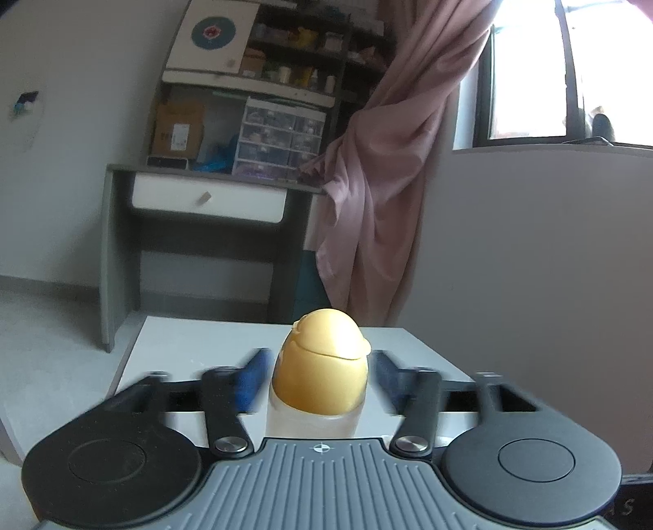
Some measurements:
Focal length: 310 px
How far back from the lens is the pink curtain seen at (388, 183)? 111.9 centimeters
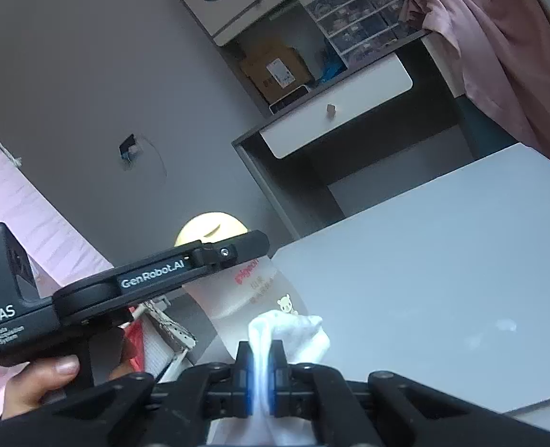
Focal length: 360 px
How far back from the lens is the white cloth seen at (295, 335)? 14.7 centimeters
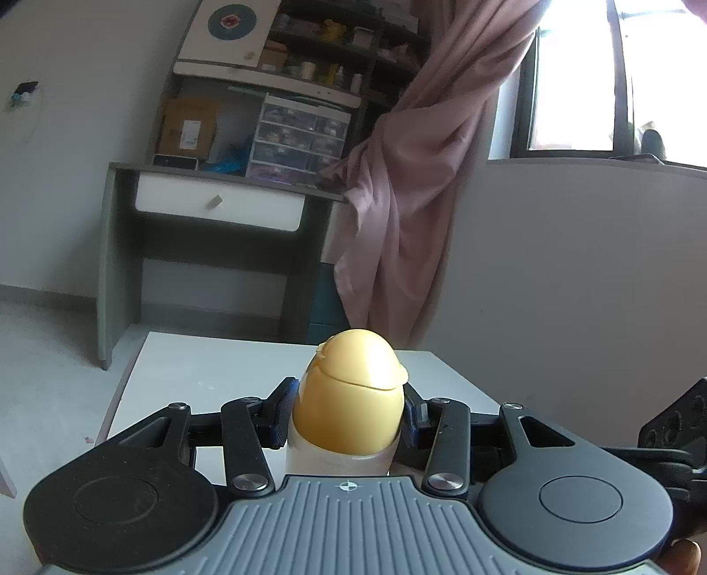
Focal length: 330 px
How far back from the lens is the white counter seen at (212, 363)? 32.5 centimeters
